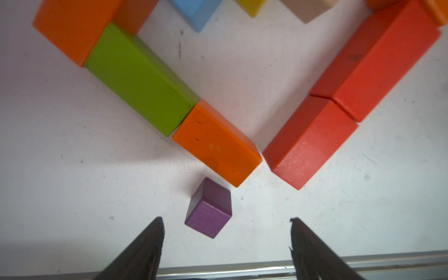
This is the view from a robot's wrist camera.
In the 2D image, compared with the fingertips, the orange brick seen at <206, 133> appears higher.
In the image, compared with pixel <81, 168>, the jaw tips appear lower.
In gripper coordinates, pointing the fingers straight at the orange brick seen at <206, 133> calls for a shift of 1 cm to the left and 4 cm up.
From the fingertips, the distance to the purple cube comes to 3 cm.
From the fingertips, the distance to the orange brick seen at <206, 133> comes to 6 cm.
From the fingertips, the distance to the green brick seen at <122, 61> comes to 11 cm.
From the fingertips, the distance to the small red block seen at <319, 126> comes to 9 cm.
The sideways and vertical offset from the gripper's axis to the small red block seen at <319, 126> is 6 cm to the right and 5 cm up.
